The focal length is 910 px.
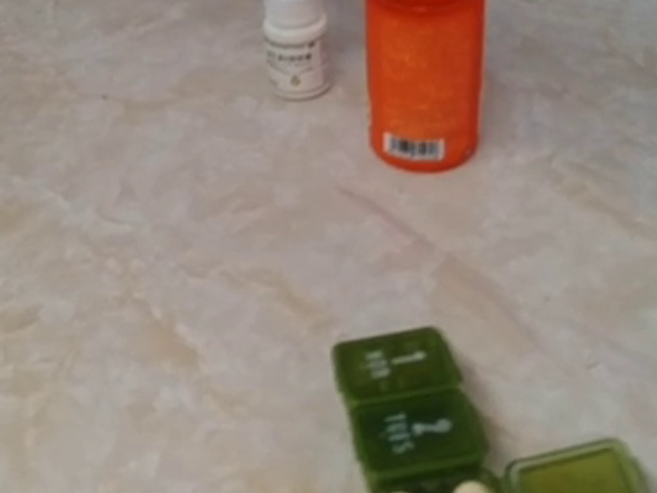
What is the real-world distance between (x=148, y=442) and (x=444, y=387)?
10.7 centimetres

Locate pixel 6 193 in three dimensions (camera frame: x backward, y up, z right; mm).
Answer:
(-433, 27, -160)

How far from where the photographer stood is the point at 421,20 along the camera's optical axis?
0.371 meters

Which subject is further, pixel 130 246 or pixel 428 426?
pixel 130 246

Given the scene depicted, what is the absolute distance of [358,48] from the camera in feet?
1.692

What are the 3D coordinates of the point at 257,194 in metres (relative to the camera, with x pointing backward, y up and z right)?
(-0.421, 0.024, -0.033)

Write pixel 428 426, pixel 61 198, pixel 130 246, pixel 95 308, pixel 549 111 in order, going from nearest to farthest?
pixel 428 426, pixel 95 308, pixel 130 246, pixel 61 198, pixel 549 111

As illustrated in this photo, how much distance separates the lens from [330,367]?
1.117 feet

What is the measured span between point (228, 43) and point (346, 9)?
78 mm

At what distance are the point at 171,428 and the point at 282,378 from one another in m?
0.045

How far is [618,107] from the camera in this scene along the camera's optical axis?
1.507 ft

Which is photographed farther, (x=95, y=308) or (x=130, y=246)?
(x=130, y=246)

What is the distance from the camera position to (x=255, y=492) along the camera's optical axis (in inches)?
11.83

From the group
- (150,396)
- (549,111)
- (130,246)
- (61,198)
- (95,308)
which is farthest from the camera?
(549,111)

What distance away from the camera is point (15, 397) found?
1.100 feet

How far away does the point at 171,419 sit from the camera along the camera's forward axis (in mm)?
325

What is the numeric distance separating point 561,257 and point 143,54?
28.1 centimetres

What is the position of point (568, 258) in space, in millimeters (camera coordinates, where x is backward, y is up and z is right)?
(-377, -5, 101)

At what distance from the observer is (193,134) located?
460mm

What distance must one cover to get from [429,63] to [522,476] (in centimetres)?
18.4

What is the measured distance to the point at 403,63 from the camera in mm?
387

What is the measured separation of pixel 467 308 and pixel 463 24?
0.391 feet
